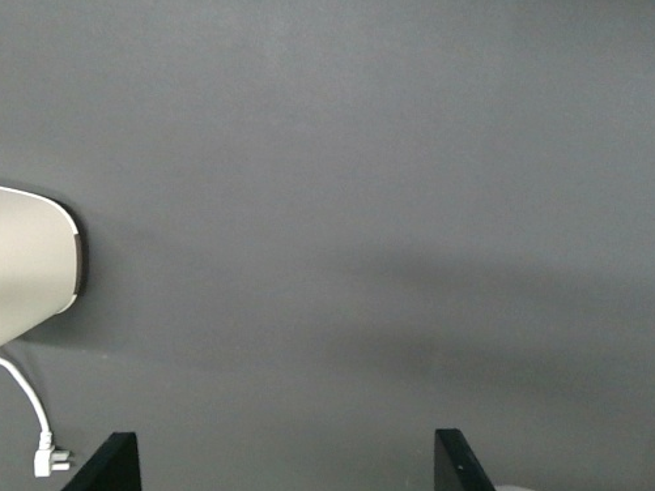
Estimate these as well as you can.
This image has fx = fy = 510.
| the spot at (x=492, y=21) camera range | 47 centimeters |
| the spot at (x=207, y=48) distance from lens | 50 centimeters |
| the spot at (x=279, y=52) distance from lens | 49 centimeters |
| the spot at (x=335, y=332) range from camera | 56 centimeters |
